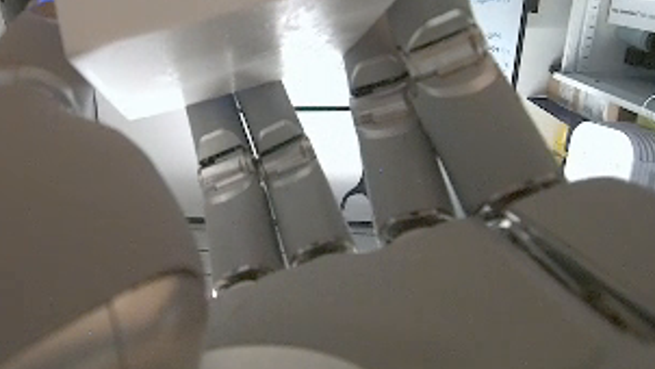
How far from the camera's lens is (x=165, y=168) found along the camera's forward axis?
2.481m

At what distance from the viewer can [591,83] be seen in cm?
215.5

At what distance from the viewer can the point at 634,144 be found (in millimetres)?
1832

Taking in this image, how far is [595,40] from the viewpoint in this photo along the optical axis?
226.0cm

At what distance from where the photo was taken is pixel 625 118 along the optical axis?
2120mm
